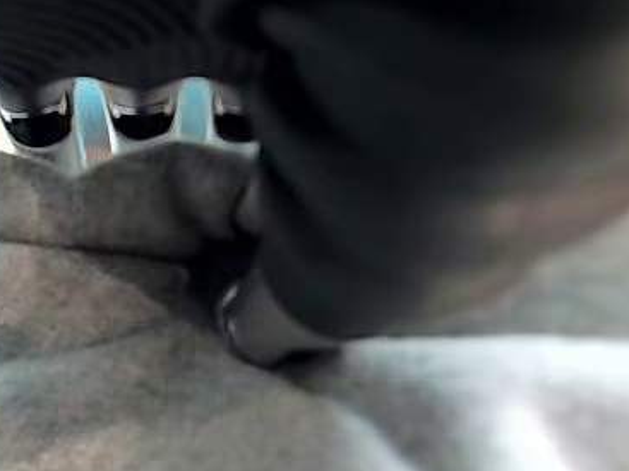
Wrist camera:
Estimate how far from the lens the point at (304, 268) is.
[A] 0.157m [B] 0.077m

B

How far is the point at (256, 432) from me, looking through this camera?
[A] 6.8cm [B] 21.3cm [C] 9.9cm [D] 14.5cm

C

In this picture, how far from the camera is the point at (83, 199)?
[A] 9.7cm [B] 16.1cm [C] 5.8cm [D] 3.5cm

A

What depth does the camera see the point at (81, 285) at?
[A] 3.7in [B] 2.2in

A

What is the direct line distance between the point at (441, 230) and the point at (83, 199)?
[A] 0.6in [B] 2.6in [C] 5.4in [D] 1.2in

B

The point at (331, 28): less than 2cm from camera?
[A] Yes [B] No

B

